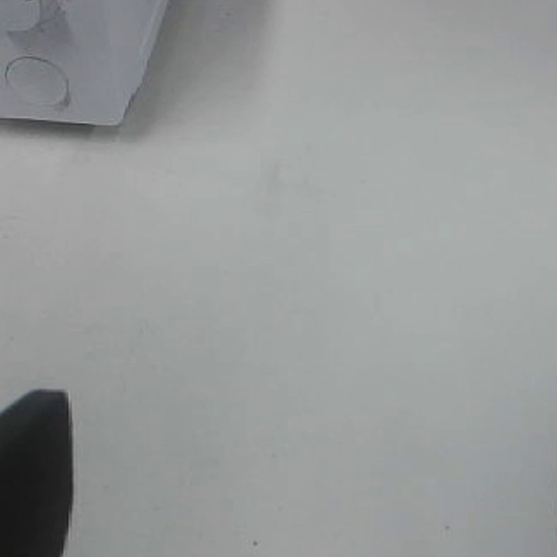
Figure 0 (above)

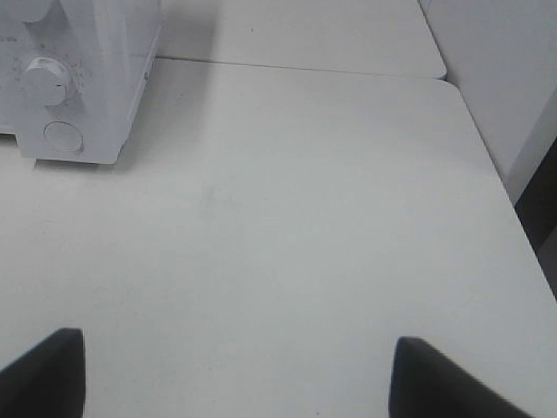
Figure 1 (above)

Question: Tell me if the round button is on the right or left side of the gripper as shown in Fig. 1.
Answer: left

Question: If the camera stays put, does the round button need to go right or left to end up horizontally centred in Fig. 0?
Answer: right

